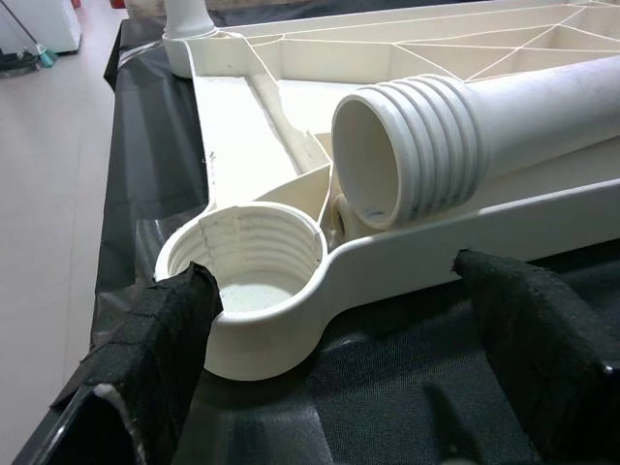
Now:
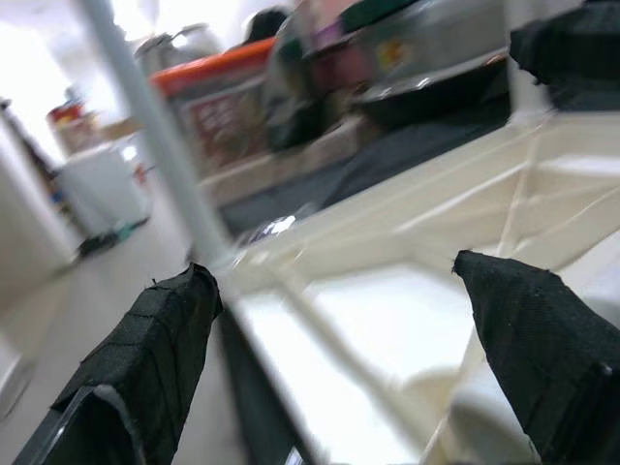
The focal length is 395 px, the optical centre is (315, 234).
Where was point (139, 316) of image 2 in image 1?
on the gripper
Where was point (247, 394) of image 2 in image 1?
[142, 167]
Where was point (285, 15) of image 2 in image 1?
out of view
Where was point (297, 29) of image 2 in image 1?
out of view
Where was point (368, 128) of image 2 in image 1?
out of view
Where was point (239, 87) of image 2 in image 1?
out of view
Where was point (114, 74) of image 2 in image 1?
out of view
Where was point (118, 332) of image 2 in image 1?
on the gripper
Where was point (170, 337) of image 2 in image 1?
on the gripper
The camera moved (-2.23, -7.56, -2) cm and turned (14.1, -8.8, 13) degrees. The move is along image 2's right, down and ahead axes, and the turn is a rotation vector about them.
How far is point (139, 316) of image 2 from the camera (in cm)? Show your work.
Same point in image 1: it moves with the camera, so can't triangulate
Depth by eye ≈ 7.5 cm
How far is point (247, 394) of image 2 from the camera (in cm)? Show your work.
Same point in image 1: (142, 167)
Lens distortion: small
Corrected for the turn = (142, 167) rotated by (-14.1, 8.8, -13) degrees = (211, 297)
Parallax in y = 297 - 394 = -97 px
Pixels from centre = 297 - 234 = 63 px
Depth = (focal length × move down - pixels from centre × move ahead) / parallax = (395 × (-7.56) - 63 × (-2)) / (-97) = (-2986.2 - (-126)) / (-97) = -2860.2 / (-97) = 29.5 cm
